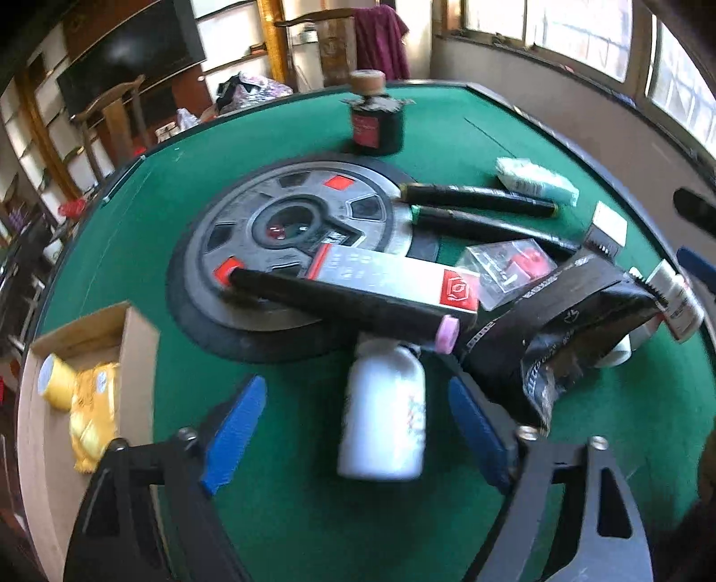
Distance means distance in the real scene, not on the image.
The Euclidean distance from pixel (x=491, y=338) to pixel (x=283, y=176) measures 23.7 centimeters.
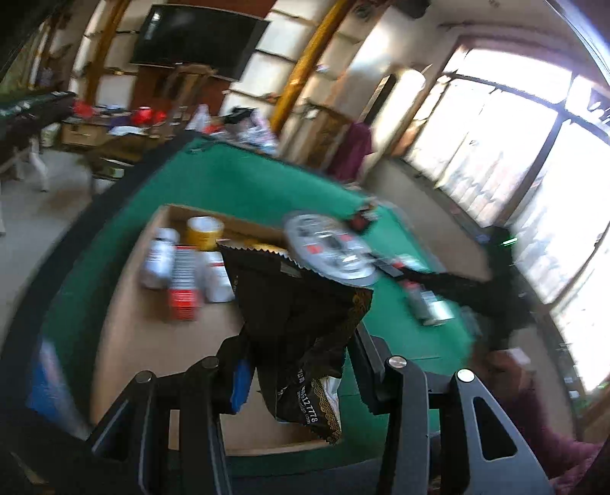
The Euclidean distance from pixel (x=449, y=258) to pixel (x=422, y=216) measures 42.5 centimeters.
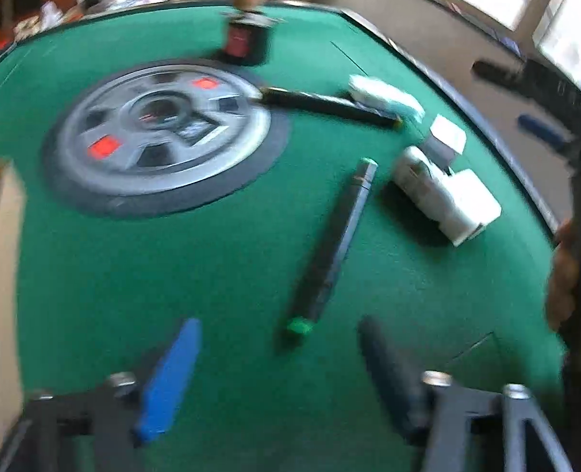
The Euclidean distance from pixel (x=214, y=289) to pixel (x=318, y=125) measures 17.8 centimeters.
